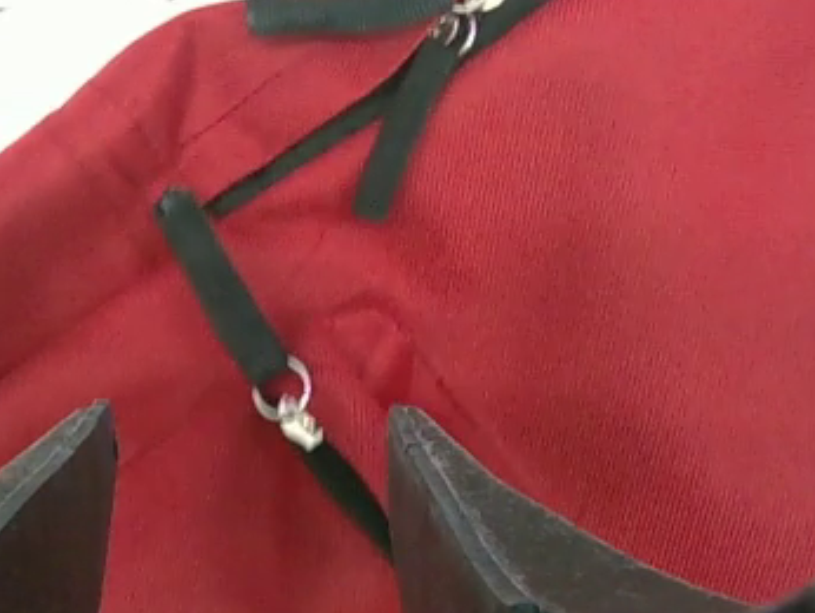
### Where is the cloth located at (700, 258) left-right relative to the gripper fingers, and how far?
3.8 inches right

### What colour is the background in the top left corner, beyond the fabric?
White

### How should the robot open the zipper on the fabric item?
Grip the pull tab and draw it along the zipper.

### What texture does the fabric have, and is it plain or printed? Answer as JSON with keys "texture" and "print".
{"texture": "fine woven", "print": "plain"}

